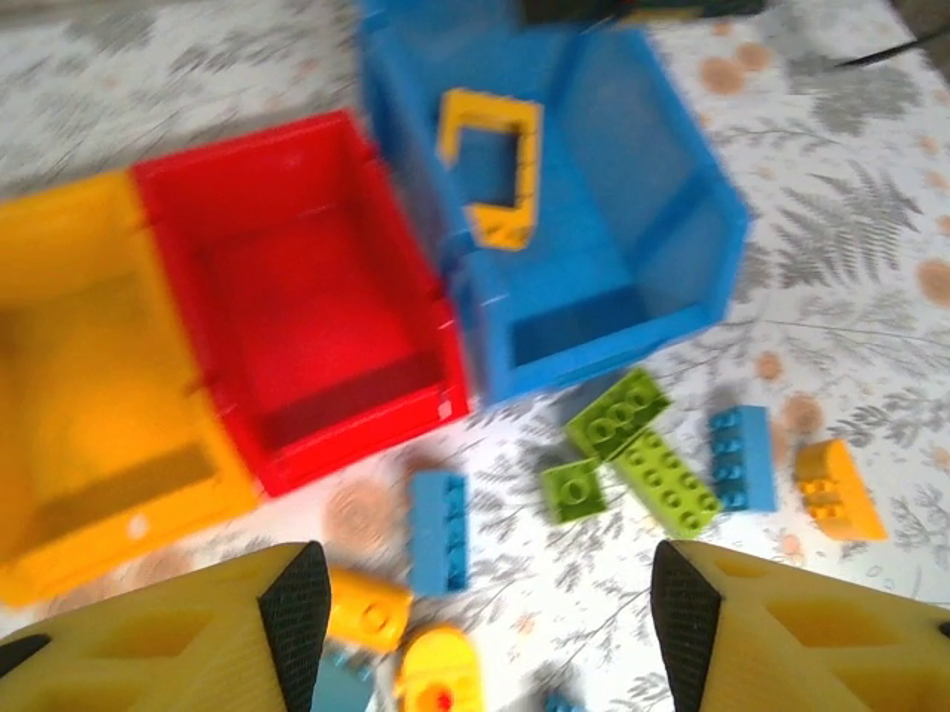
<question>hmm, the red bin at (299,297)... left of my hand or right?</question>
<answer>Left.</answer>
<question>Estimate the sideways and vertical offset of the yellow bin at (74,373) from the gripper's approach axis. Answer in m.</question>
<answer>Left: 0.234 meters, then down: 0.079 meters.</answer>
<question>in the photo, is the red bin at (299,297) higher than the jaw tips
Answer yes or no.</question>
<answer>Yes.</answer>
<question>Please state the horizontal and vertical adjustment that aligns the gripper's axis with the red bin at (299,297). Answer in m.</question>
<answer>Left: 0.116 meters, then down: 0.052 meters.</answer>
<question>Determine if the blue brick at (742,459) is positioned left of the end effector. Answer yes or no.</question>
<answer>No.</answer>
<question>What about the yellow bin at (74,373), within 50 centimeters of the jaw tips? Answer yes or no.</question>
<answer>Yes.</answer>
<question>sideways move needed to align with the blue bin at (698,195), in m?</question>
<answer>Right: 0.116 meters.</answer>
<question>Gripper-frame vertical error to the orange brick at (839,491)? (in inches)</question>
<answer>Down: 5.9 inches.</answer>
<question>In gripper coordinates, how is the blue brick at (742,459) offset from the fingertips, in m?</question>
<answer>Right: 0.154 meters, then down: 0.133 meters, then forward: 0.214 meters.</answer>
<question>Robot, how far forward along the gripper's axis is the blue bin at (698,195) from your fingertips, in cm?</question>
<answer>About 25.2 centimeters.</answer>
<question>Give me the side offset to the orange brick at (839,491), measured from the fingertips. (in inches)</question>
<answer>Right: 8.4 inches.</answer>
